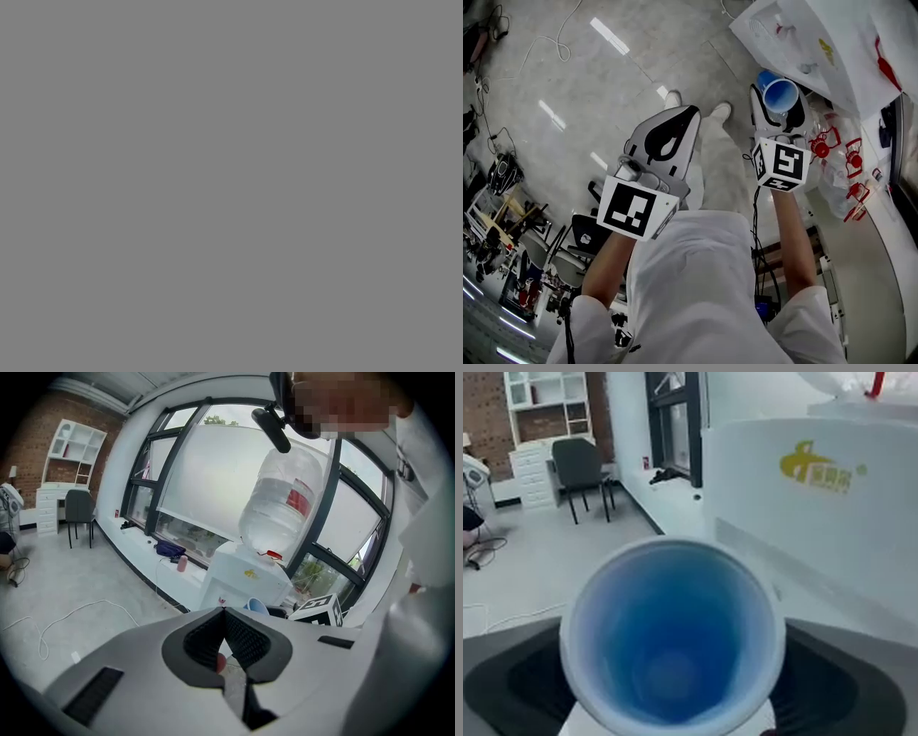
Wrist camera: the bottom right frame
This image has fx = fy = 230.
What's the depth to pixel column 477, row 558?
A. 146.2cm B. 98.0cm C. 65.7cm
A
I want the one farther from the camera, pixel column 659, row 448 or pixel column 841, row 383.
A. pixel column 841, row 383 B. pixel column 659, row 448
B
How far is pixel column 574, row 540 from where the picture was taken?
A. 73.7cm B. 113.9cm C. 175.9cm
C
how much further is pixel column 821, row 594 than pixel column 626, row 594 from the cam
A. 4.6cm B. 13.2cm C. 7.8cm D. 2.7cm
C
